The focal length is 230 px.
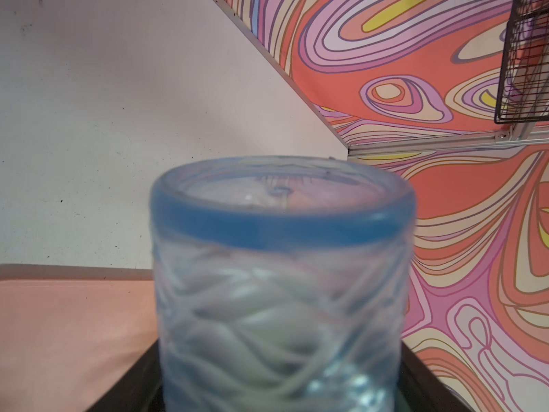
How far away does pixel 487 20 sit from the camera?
1.237ft

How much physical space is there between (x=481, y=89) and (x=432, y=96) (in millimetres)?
92

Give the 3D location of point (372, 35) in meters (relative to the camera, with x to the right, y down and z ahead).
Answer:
(0.188, -0.305, 0.437)

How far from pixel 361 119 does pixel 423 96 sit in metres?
0.169

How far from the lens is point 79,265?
26.1cm

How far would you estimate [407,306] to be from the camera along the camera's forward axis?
686mm

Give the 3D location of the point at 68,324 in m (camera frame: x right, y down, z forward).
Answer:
(-0.224, 0.120, 0.254)

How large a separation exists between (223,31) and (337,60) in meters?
0.254

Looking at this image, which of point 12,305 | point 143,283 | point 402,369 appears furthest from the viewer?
point 143,283

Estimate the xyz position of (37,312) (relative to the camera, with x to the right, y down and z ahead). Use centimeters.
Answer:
(-23.8, 9.9, 23.4)

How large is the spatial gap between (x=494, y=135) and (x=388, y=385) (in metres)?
0.830

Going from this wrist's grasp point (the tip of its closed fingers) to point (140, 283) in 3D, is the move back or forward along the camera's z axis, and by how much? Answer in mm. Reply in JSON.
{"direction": "forward", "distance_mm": 212}

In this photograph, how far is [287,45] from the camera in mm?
485

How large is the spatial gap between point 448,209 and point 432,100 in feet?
0.978

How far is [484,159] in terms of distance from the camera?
64.7 centimetres

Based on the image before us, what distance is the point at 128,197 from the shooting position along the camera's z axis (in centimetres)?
29.5

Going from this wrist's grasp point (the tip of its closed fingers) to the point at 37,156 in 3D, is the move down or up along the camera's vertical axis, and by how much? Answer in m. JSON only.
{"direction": "up", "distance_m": 0.096}

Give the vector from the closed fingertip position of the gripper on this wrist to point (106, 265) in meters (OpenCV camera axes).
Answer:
(-0.202, 0.017, 0.186)

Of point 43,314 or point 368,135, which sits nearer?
point 43,314

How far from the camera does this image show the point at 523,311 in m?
0.543

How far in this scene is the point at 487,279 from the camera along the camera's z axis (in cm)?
59.2

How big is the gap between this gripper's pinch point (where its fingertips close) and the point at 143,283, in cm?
28.2

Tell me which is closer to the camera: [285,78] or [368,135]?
[285,78]

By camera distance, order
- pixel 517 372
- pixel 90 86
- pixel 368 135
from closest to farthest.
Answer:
1. pixel 90 86
2. pixel 517 372
3. pixel 368 135

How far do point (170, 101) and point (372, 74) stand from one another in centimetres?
44.8

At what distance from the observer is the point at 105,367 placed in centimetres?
28.3
